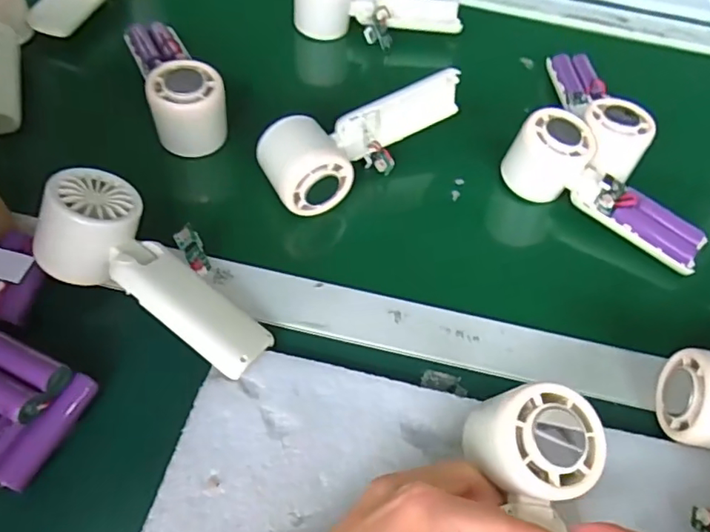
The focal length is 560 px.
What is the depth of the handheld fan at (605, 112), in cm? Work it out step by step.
Edges: (545, 60), (645, 152)
Physical size ~ 12.0 cm
Apparent size = sqrt((645 - 545)**2 + (152 - 60)**2) = 136 px
Depth = focal length * physical size / apparent size = 560 * 12.0 / 136 = 49.4 cm
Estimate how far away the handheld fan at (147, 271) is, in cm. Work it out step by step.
Edges: (41, 202), (273, 337)
Physical size ~ 16.8 cm
Apparent size = sqrt((273 - 41)**2 + (337 - 202)**2) = 268 px
Depth = focal length * physical size / apparent size = 560 * 16.8 / 268 = 35.1 cm
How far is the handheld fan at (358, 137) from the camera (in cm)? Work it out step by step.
Edges: (261, 169), (458, 108)
Physical size ~ 16.1 cm
Apparent size = sqrt((458 - 261)**2 + (169 - 108)**2) = 206 px
Depth = focal length * physical size / apparent size = 560 * 16.1 / 206 = 43.8 cm
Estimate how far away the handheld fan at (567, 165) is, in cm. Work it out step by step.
Edges: (510, 145), (707, 239)
Physical size ~ 17.1 cm
Apparent size = sqrt((707 - 510)**2 + (239 - 145)**2) = 218 px
Depth = focal length * physical size / apparent size = 560 * 17.1 / 218 = 43.9 cm
